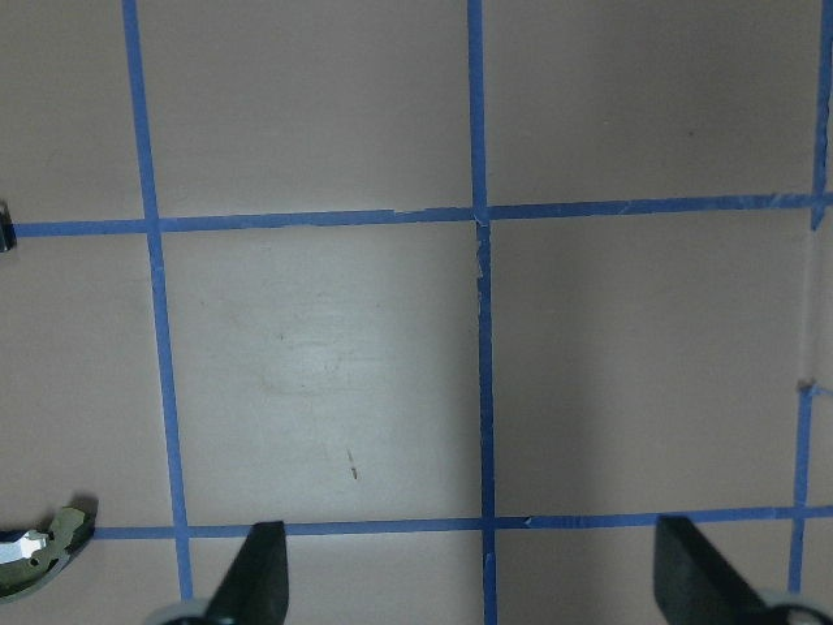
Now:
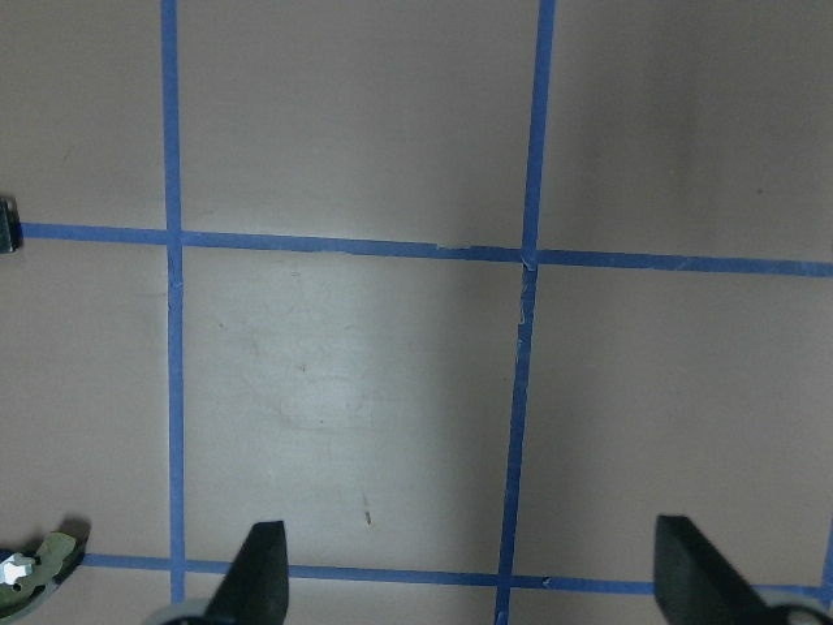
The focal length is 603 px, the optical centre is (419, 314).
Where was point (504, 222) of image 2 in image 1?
[454, 183]
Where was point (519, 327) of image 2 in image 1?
[478, 281]
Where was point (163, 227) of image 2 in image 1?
[141, 216]
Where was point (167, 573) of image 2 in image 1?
[172, 541]
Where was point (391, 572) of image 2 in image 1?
[380, 524]
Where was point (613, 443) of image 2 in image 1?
[578, 384]
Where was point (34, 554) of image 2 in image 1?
[47, 529]
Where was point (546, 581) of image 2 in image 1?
[527, 520]
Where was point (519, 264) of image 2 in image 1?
[472, 222]
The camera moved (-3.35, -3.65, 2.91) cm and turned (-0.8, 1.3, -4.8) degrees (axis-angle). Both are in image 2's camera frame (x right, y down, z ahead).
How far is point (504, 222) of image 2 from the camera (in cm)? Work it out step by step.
Match in image 1: (454, 183)
Lens distortion: small
Corrected for the turn = (454, 183) rotated by (0.8, -1.3, 4.8) degrees = (452, 177)
Shift in x = 452 - 504 = -52 px
Pixels from centre = 452 - 419 = 33 px
Depth = (focal length * move right - pixels from centre * move ahead) / shift = (603 * (-3.35) - 33 * 2.91) / (-52) = (-2020.05 - 96.03) / (-52) = -2116.08 / (-52) = 40.7 cm
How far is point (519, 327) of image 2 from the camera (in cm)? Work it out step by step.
Match in image 1: (478, 281)
Lens distortion: small
Corrected for the turn = (478, 281) rotated by (0.8, -1.3, 4.8) degrees = (467, 277)
Shift in x = 467 - 519 = -52 px
Pixels from centre = 467 - 419 = 48 px
Depth = (focal length * move right - pixels from centre * move ahead) / shift = (603 * (-3.35) - 48 * 2.91) / (-52) = (-2020.05 - 139.68) / (-52) = -2159.73 / (-52) = 41.5 cm
